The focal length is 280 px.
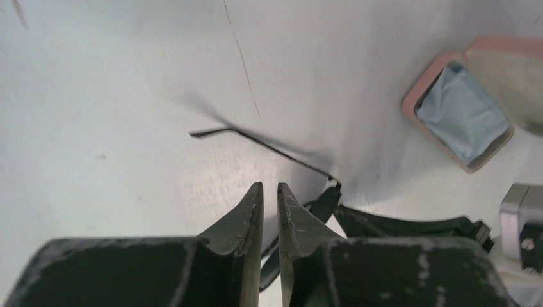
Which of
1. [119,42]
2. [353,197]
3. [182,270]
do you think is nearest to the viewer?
[182,270]

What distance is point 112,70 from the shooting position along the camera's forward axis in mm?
180

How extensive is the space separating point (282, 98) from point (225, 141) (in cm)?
5.8

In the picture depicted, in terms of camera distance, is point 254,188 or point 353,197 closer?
point 254,188

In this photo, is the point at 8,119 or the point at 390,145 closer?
the point at 8,119

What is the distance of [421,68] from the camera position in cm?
25.2

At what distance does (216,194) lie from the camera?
0.25 m

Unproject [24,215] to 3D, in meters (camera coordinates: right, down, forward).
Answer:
(-0.190, 0.046, 0.208)

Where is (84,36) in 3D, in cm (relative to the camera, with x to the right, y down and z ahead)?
(-11.5, -7.3, 16.6)

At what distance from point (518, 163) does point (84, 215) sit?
0.52m

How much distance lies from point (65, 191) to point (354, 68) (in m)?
0.25

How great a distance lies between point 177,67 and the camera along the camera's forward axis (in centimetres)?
19.0

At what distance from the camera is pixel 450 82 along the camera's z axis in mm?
258

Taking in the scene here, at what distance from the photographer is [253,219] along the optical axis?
0.09 m

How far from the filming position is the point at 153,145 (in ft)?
0.70

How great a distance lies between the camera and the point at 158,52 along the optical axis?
182 mm

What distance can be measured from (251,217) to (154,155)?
5.95 inches

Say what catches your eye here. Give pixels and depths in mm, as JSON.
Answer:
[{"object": "light blue cloth", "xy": [462, 114], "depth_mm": 286}, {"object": "case", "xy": [442, 64], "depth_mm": 245}]
